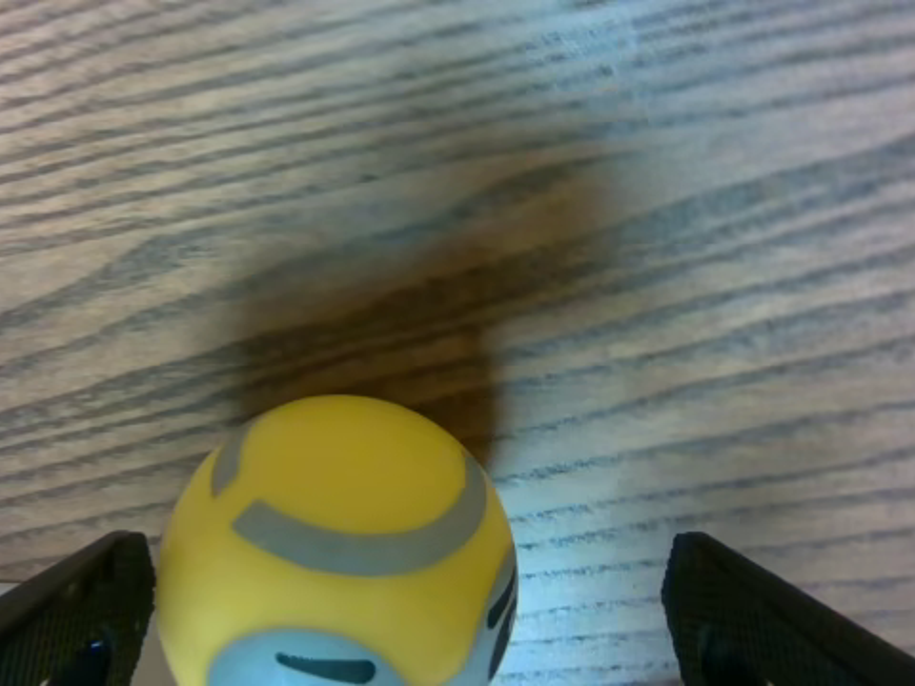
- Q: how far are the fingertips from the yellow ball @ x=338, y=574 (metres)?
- Roughly 0.018 m
